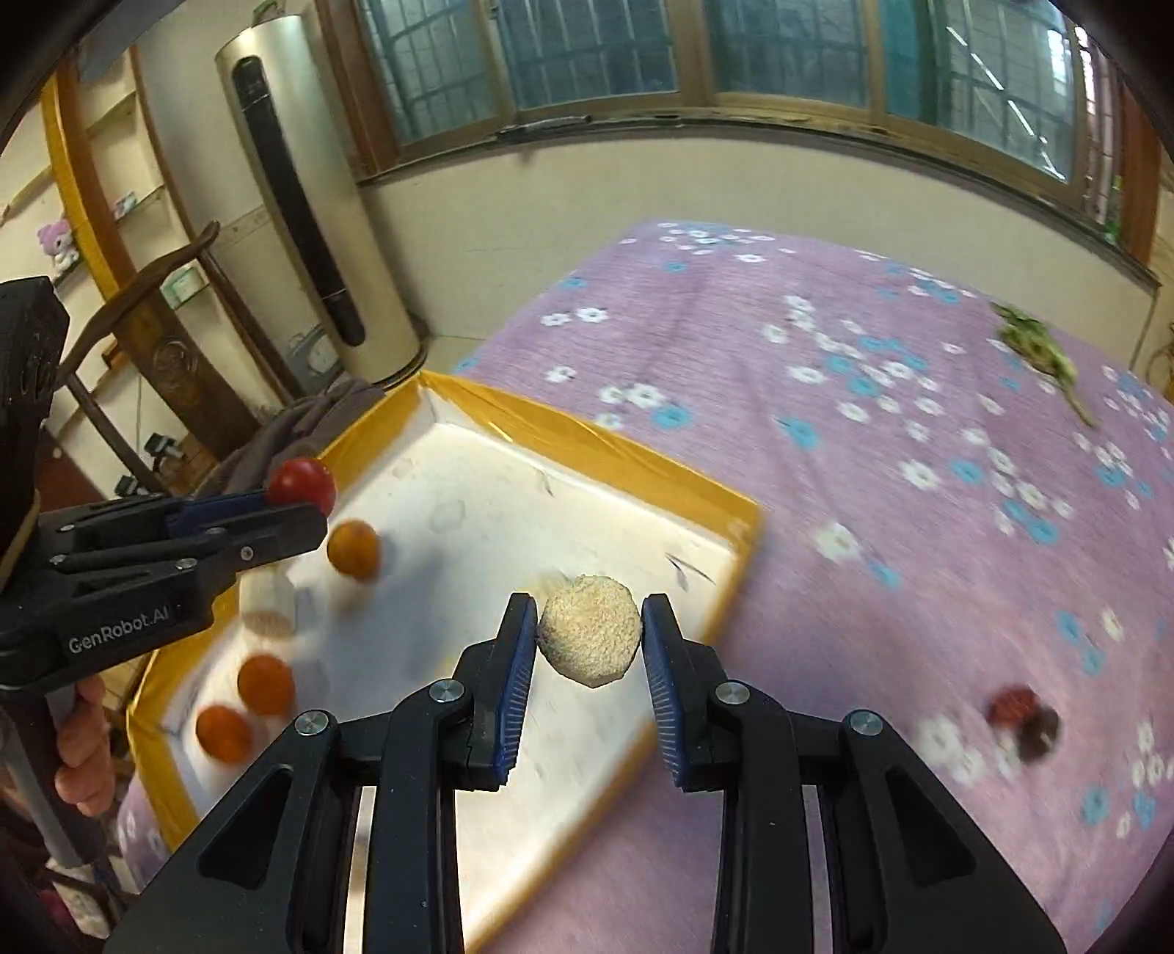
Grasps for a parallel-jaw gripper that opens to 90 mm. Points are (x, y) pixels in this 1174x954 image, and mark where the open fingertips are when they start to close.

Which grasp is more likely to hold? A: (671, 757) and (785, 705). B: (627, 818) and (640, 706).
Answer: B

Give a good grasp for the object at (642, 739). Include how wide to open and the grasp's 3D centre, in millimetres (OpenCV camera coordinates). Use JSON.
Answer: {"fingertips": [[607, 745], [663, 778]], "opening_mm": 26, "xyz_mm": [20, 105, 150]}

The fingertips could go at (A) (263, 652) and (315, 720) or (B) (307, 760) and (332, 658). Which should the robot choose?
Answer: A

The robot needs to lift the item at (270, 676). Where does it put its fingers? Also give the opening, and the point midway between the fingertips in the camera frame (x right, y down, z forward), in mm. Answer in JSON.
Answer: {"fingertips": [[267, 739], [296, 646]], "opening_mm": 56, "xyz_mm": [-159, 106, 180]}

